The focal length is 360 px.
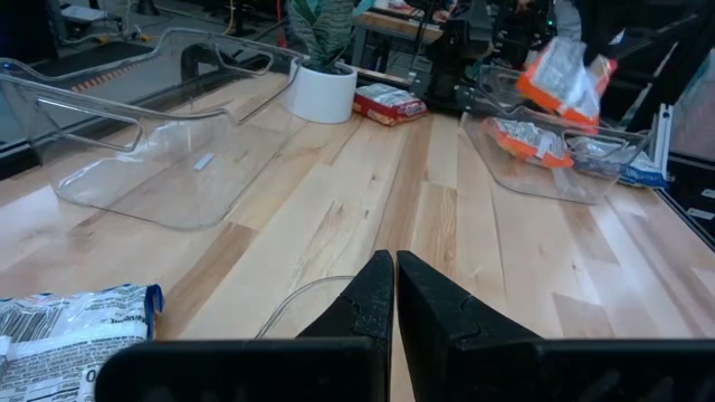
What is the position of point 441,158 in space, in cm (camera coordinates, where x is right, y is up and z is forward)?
(12.2, 6.9, 54.4)

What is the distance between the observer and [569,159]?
1.532 ft

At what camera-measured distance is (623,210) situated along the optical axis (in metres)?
0.508

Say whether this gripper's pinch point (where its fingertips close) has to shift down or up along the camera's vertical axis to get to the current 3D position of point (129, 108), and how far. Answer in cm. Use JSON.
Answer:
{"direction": "up", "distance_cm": 8.2}

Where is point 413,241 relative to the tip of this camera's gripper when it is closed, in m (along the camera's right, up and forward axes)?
(0.043, -0.018, 0.250)

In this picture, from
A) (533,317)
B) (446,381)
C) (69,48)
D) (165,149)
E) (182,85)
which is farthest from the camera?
(69,48)

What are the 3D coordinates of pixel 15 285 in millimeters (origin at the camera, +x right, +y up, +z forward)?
(-229, -54, 238)

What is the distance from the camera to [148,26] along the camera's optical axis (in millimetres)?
4230

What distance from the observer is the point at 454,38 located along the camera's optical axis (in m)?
0.620

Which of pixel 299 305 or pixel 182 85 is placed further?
pixel 182 85

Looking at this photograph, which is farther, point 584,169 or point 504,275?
point 584,169

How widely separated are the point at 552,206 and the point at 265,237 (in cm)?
37.5

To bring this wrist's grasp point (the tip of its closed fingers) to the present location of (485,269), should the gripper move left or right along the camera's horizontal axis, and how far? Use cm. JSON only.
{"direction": "right", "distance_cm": 10.8}

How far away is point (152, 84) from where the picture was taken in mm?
538

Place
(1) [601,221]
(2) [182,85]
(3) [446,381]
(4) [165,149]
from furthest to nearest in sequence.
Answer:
(2) [182,85] > (1) [601,221] > (4) [165,149] > (3) [446,381]

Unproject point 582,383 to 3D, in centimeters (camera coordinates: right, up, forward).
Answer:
(2.2, -1.8, 3.6)

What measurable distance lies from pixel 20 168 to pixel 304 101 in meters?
0.343

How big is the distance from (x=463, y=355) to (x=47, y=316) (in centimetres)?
22.9

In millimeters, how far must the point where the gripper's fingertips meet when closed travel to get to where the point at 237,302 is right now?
187

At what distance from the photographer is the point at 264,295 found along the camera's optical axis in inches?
10.61

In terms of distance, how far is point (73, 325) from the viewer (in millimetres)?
187

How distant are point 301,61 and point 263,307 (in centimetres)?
41.1

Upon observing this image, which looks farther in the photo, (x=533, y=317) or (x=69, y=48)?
(x=69, y=48)

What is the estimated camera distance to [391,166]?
487mm

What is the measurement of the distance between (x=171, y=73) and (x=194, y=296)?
0.494m

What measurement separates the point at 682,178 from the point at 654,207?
273 millimetres

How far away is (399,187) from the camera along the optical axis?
44.7 centimetres
